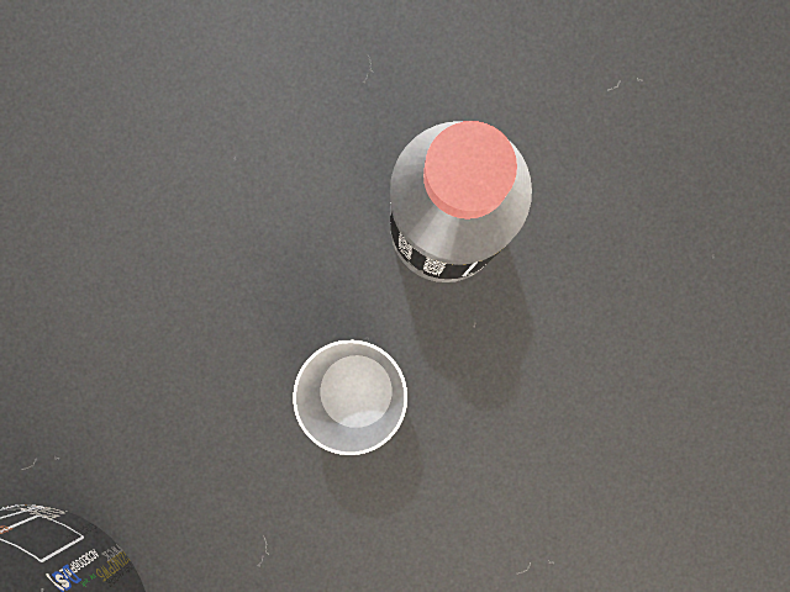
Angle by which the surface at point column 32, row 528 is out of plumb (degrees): 3
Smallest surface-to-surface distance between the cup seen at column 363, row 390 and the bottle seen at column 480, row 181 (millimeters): 40
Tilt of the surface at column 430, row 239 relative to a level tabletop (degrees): 59
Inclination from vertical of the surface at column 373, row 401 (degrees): 90
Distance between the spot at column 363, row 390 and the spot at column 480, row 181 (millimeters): 135
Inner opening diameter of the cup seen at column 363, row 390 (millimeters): 43
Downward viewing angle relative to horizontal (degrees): 85
